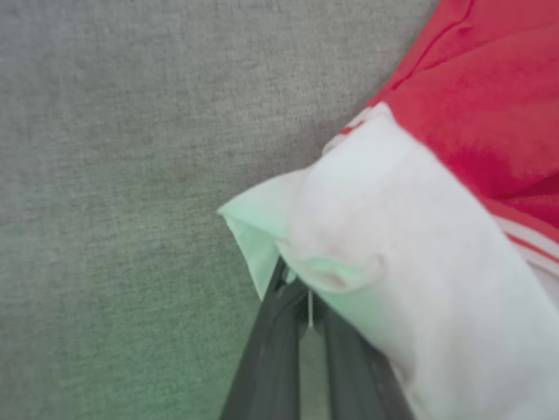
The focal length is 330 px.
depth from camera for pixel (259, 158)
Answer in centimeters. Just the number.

10.6

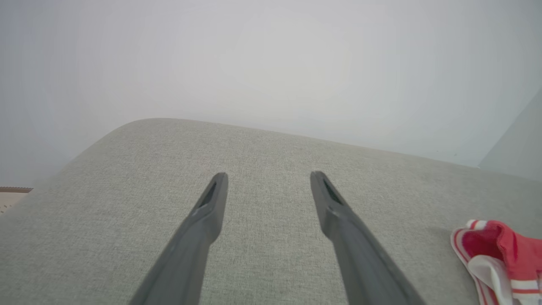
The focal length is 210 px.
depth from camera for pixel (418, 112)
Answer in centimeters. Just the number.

54.1

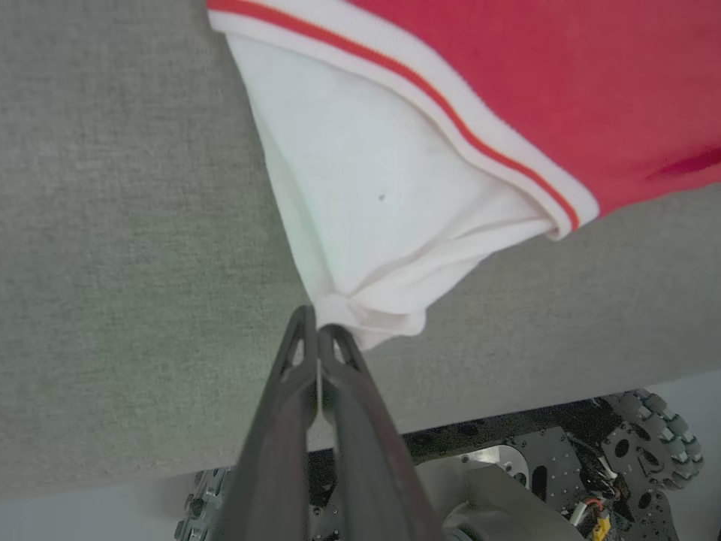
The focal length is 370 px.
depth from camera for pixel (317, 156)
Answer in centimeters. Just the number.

11.3

